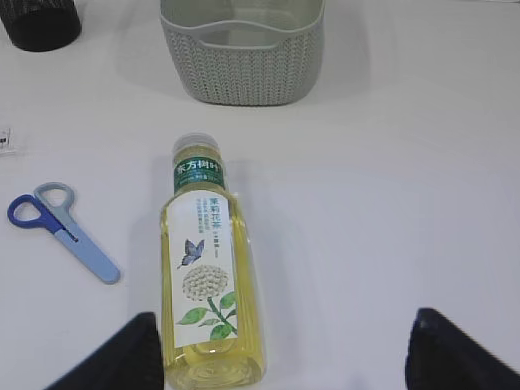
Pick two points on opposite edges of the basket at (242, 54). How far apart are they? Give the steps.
Physical size ≈ 14.6 cm
Edges: (170, 53), (322, 53)
Size in the image = 322 - 170 = 152 px
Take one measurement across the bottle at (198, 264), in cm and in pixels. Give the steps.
Physical size ≈ 6.0 cm
Edges: (162, 268), (251, 259)
Size in the image = sqrt((251 - 162)^2 + (268 - 259)^2) = 89 px
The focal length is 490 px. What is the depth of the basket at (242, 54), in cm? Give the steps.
Distance = focal length * physical size / size in the image = 490 * 14.6 / 152 = 47.1 cm
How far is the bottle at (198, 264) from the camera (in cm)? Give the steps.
Distance = focal length * physical size / size in the image = 490 * 6.0 / 89 = 33.0 cm
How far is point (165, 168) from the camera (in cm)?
45.2
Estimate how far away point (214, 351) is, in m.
0.284
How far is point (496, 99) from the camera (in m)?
0.522
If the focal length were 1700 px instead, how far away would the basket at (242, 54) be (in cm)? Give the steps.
Distance = focal length * physical size / size in the image = 1700 * 14.6 / 152 = 163.3 cm
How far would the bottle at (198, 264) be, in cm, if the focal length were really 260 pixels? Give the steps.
Distance = focal length * physical size / size in the image = 260 * 6.0 / 89 = 17.5 cm
